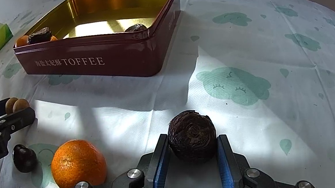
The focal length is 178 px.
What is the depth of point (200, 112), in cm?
14.7
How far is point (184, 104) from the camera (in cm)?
15.1
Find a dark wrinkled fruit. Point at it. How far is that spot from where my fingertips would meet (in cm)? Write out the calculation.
Where the fingertips would meet: at (194, 144), depth ≈ 12.9 cm
Dark wrinkled fruit: at (191, 140), depth ≈ 10.9 cm
Ahead = object depth - fingertip depth = 10.9 - 12.9 = -2.0 cm
Right of the fingertips ≈ -0.2 cm
Down from the fingertips ≈ -0.8 cm
Distance = sqrt(ahead^2 + right^2 + down^2) = sqrt((-2.0)^2 + (-0.2)^2 + (-0.8)^2) = 2.2 cm
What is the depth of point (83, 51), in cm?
15.0
